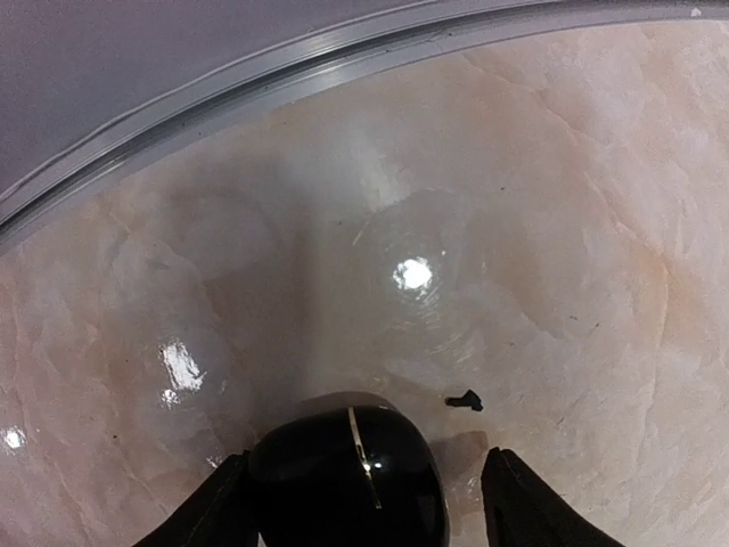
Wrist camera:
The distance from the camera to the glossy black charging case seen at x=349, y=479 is 3.0 in.
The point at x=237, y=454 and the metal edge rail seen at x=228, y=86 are 3.9 in apart.
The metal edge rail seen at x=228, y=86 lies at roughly 3.8 in from the camera.
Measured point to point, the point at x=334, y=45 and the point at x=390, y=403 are 3.9 in apart.
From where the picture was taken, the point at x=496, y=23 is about 4.0 in away.
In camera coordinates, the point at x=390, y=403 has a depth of 3.9 in.
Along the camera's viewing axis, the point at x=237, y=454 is 3.8 in out.
